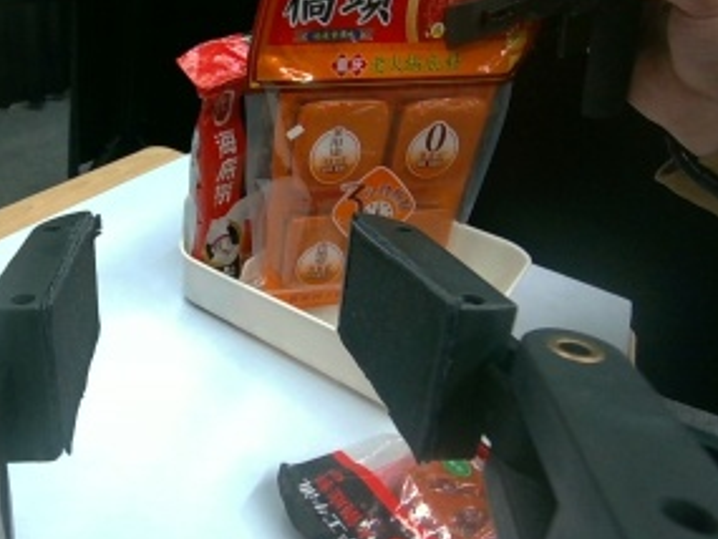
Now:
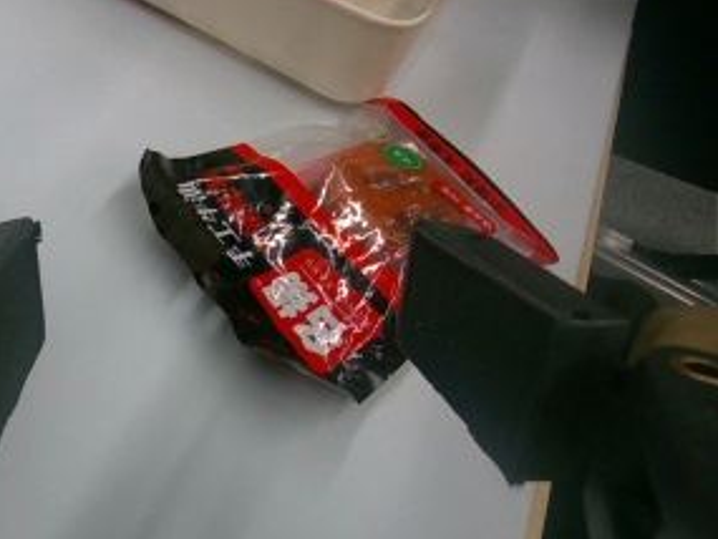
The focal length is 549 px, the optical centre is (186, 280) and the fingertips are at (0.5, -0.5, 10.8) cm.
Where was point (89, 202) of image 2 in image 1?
[239, 496]
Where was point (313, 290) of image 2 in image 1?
out of view
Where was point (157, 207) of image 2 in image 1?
[290, 505]
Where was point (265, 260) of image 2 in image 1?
out of view
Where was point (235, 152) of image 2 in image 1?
[335, 458]
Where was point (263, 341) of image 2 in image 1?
out of view
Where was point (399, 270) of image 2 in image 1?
out of view
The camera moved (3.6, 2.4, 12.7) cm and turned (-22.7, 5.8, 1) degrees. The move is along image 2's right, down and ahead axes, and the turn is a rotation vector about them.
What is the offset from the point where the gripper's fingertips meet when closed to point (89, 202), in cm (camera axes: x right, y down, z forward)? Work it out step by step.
Same point in image 1: (239, 496)
Lens distortion: small
Corrected for the turn = (239, 496) rotated by (22.7, -5.8, -1) degrees = (182, 267)
Disparity in x = 182 − 89 = 93 px
Pixels from centre = 182 − 186 = -4 px
Depth = (focal length × move right − pixels from centre × move ahead) ÷ disparity = (549 × 3.6 − (-4) × 12.7) ÷ 93 = (1976.4 − (-50.8)) ÷ 93 = 2027.2 ÷ 93 = 21.8 cm
Right of the camera = (x − centre x) × depth ÷ focal length = (89 − 186) × 21.8 ÷ 549 = -3.9 cm
Down from the camera = (y − centre y) × depth ÷ focal length = (202 − 280) × 21.8 ÷ 549 = -3.1 cm
From the fingertips = (right, down, depth) − fingertips = (-3.9, -3.1, 21.8) − (0.5, -0.5, 10.8) = (-4.4, -2.6, 11.0) cm
Would closing now pinch that exact spot? no
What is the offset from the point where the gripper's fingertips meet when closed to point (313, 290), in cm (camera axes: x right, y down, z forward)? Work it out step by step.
Same point in image 1: out of view, so can't triangulate
Depth ≈ 19.8 cm
Right of the camera = (x − centre x) × depth ÷ focal length = (313 − 186) × 19.8 ÷ 549 = 4.6 cm
Down from the camera = (y − centre y) × depth ÷ focal length = (290 − 280) × 19.8 ÷ 549 = 0.4 cm
From the fingertips = (right, down, depth) − fingertips = (4.6, 0.4, 19.8) − (0.5, -0.5, 10.8) = (4.1, 0.9, 9.0) cm
Would closing now pinch that exact spot? no
